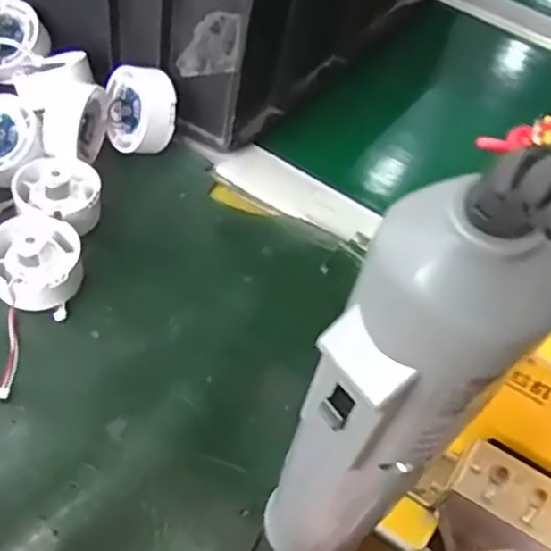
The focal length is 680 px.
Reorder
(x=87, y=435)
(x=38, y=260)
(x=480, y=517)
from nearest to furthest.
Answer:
(x=480, y=517) < (x=87, y=435) < (x=38, y=260)

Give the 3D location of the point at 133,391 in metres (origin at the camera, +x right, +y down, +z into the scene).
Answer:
(-0.078, 0.063, 0.362)

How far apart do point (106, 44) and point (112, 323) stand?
212 millimetres

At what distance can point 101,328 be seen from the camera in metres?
0.390

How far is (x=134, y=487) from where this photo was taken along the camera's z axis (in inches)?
12.57

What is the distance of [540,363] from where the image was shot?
0.798 ft

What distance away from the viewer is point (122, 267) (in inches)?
16.59

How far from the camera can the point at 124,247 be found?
1.417 feet

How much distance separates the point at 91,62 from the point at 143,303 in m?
0.194

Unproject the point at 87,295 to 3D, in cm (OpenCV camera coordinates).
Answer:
(-11.4, 1.2, 40.3)

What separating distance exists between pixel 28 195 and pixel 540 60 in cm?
63.9

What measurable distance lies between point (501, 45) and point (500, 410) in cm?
67.0

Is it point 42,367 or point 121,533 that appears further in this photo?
point 42,367

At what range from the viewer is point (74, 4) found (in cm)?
48.9

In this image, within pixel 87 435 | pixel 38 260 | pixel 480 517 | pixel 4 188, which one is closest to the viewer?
pixel 480 517

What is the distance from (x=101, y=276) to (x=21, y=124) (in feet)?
0.387

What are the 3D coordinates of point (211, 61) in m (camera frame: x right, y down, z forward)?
(-0.044, -0.137, 0.462)

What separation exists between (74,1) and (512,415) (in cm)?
39.9

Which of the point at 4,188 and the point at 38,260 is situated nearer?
the point at 38,260

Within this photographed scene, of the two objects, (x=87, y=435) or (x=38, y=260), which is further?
(x=38, y=260)

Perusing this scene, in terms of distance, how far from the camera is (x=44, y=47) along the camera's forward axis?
0.514m

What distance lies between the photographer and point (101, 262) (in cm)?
42.2

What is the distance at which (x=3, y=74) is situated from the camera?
0.510 metres
